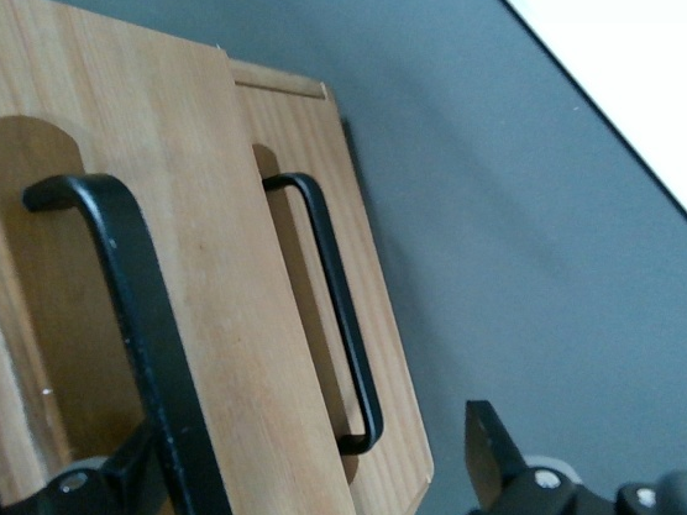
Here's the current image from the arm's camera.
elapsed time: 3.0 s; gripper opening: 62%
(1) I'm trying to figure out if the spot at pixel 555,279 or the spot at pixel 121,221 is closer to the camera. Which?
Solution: the spot at pixel 121,221
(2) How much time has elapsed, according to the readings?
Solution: The elapsed time is 3.0 s.
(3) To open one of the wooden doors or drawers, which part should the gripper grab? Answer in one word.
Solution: Handle
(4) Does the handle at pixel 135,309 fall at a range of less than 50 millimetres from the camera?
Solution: no
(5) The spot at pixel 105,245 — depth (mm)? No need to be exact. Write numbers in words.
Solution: one hundred fourteen millimetres
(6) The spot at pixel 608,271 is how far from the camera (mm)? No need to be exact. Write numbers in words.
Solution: three hundred seventeen millimetres
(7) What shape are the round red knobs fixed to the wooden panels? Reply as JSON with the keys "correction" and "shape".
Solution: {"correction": "The wooden panels have black handles, not round red knobs.", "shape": "long bars with bent ends"}
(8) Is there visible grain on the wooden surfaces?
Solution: Yes, wood grain is visible.
